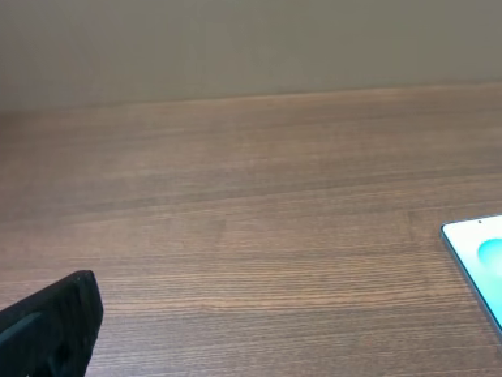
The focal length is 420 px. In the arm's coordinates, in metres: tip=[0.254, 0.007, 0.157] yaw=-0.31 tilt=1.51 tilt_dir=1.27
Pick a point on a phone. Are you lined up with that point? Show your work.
Phone: at (496, 245)
Spot straight below the gripper: below the image
Offset right in the image ≈ 0.135 m
Offset up in the image ≈ 0.180 m
Image right, in the arm's axes = (cos(yaw), sin(yaw)) = (cos(-0.31), sin(-0.31)) = (0.952, -0.305)
Image up, in the arm's axes = (-sin(yaw), cos(yaw)) = (0.305, 0.952)
Move = offset right · image right + offset up · image up = 0.135 · (0.952, -0.305) + 0.180 · (0.305, 0.952) = (0.183, 0.130) m
Goal = tip + move = (0.254, 0.007) + (0.183, 0.130) = (0.437, 0.137) m
Length of the move = √(0.183² + 0.130²) = 0.224 m
Lined up (within 0.02 m)? 0.224 ≥ 0.02, so no
